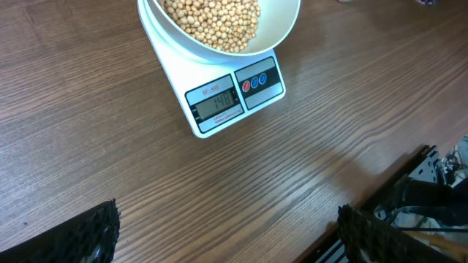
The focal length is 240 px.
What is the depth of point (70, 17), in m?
0.251
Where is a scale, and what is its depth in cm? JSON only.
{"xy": [224, 90], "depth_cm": 30.3}
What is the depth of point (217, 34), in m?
0.255
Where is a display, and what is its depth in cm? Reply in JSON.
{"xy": [218, 102], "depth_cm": 30.1}
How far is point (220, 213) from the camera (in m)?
0.320
